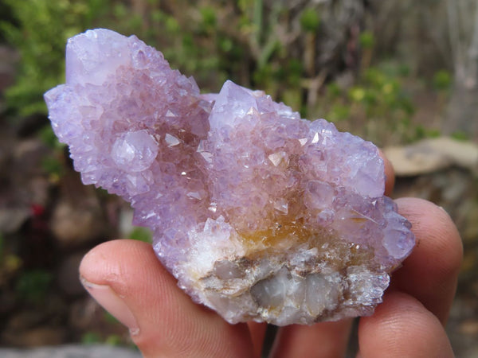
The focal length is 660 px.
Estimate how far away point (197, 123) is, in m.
0.115
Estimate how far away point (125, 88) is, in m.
0.109
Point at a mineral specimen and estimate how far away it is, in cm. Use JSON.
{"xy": [233, 185], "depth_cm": 11.0}
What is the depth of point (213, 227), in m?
0.110
